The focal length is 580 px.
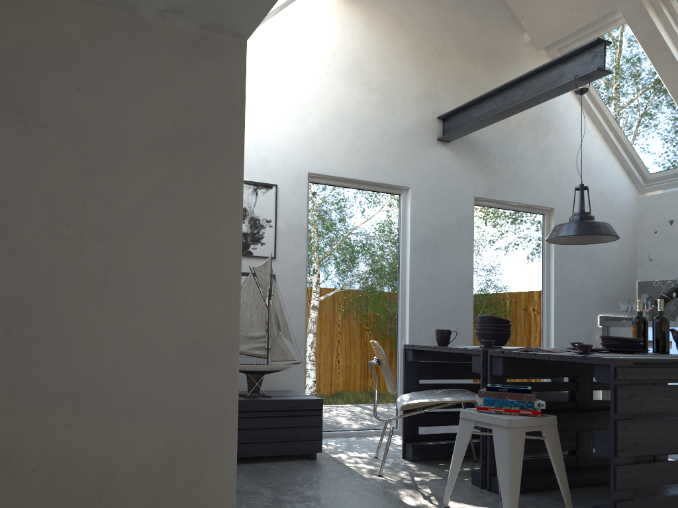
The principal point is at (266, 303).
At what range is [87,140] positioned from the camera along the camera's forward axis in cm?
226

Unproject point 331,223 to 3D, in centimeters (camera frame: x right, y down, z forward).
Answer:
(54, -66, 480)

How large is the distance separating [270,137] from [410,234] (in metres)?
1.46

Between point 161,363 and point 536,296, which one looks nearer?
point 161,363

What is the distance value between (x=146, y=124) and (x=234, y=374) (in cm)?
109

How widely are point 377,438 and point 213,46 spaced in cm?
333

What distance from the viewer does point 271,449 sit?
3.76m

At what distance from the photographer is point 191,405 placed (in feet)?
7.82

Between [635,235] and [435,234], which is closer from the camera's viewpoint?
[435,234]

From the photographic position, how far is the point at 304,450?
3848mm

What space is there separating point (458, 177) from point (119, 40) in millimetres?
3686

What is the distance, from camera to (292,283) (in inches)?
179

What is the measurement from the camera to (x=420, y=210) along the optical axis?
16.5 feet

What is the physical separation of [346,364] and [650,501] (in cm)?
247

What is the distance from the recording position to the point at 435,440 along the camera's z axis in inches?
162

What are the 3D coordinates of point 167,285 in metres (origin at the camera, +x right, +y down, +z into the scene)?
(-0.41, -0.07, 2.36)

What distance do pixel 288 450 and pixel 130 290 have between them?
1.93m

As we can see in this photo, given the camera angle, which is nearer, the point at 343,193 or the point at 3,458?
the point at 3,458

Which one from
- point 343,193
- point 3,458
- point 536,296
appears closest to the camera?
point 3,458

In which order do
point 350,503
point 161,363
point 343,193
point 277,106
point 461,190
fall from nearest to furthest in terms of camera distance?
point 161,363 < point 350,503 < point 277,106 < point 343,193 < point 461,190

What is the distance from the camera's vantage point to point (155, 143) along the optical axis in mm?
2359

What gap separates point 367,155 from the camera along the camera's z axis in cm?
484

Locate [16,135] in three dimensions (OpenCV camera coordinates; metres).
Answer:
(-0.93, -0.63, 2.16)
